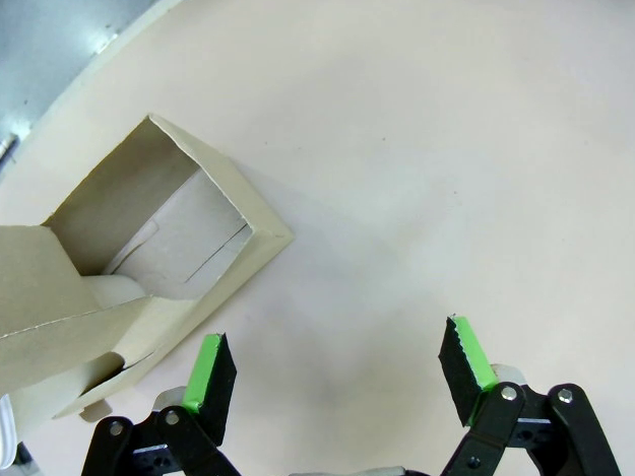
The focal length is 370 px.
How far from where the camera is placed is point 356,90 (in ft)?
0.796

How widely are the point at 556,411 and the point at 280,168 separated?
21.3 cm

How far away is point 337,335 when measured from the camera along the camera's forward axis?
234mm

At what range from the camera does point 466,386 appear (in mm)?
104

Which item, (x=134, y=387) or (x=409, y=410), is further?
(x=134, y=387)

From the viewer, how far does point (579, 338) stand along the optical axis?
20.9cm

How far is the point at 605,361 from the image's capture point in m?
0.204

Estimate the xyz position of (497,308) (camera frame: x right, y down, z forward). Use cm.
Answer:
(11.8, 4.6, 22.0)

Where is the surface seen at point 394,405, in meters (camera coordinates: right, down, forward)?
(0.052, 0.112, 0.226)

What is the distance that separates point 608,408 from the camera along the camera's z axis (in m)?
0.200

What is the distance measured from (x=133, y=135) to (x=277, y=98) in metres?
0.115

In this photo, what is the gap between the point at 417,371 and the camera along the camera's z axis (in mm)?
225

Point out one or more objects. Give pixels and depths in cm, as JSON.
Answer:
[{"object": "carrier", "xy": [153, 264], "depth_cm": 25.5}]

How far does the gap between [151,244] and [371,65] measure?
8.14 inches

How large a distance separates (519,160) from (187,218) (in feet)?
0.778

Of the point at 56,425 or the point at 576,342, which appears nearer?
the point at 576,342

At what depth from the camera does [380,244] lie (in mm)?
234

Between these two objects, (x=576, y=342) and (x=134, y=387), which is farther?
(x=134, y=387)
